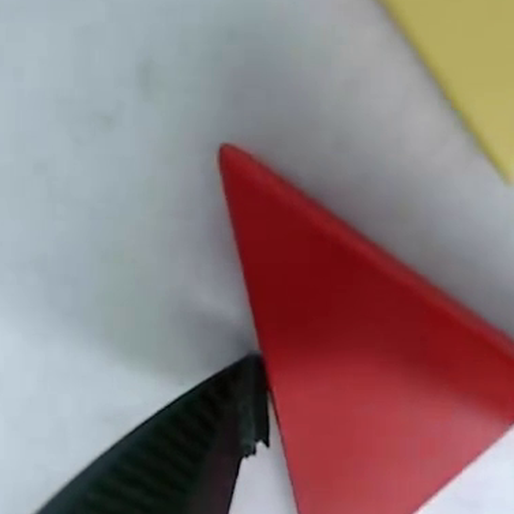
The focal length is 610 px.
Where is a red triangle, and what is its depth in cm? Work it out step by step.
Position in the image: (375, 379)
Opposite edges: (266, 370), (483, 320)
Span in the image = sqrt((483 - 266)^2 + (370 - 320)^2) = 223 px
Physical span: about 4.5 cm
Depth = focal length * physical span / span in the image = 610 * 4.5 / 223 = 12.3 cm
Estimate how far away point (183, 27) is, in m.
0.11
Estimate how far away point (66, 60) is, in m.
0.11
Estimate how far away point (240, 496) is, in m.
0.15
